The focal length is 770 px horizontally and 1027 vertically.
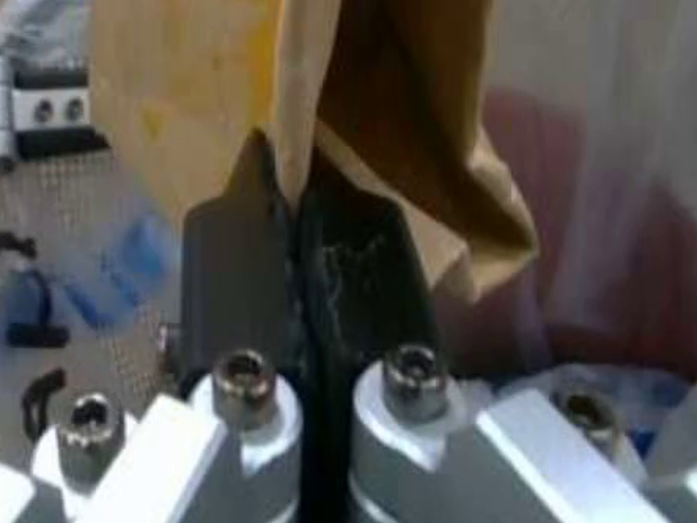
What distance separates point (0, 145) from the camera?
0.209 metres

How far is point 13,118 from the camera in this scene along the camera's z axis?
216 mm

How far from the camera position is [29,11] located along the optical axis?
23.7 cm

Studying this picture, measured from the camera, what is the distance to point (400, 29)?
15.1cm

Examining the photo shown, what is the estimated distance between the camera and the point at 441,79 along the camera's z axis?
0.150m

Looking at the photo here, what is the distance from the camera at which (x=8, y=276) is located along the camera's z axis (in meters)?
0.235
